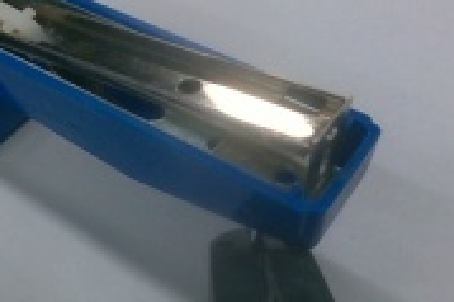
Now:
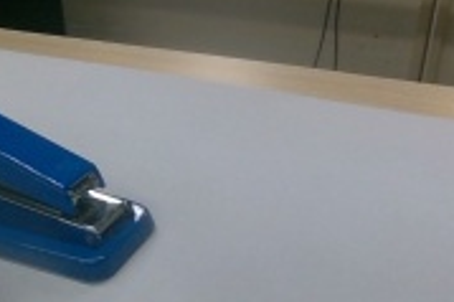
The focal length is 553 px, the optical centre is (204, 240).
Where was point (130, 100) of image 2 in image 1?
out of view
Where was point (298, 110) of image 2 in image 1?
out of view
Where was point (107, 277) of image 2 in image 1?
out of view
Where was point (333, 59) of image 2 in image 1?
out of view
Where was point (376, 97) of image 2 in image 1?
out of view
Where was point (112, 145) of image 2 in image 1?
out of view
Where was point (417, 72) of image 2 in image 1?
out of view
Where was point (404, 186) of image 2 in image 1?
out of view
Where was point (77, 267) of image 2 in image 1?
out of view
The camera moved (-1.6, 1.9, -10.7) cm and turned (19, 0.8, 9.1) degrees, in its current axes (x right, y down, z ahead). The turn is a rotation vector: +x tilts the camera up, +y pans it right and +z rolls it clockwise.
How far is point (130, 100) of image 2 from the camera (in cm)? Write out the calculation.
In image 1: out of view, so can't triangulate
Estimated depth ~ 38.1 cm
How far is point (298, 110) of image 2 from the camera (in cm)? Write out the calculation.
In image 1: out of view, so can't triangulate
Estimated depth ~ 35.5 cm
